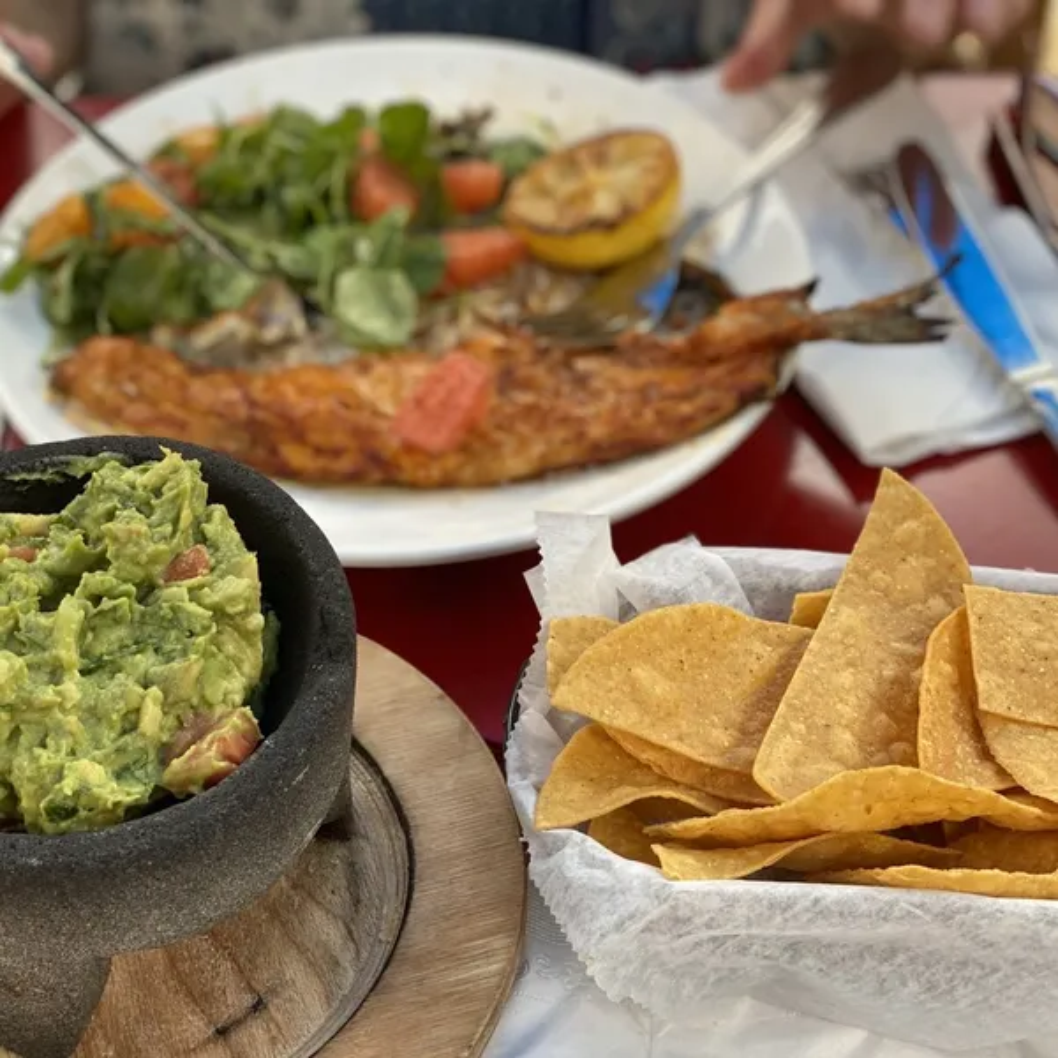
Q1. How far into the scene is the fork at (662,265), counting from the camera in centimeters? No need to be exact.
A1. 75

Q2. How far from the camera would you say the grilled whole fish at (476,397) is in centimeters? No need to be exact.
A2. 67

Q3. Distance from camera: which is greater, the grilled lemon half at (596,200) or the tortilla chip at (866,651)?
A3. grilled lemon half

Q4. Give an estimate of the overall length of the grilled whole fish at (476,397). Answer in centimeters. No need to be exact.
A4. 28

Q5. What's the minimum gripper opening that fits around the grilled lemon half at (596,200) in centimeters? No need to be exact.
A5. 6

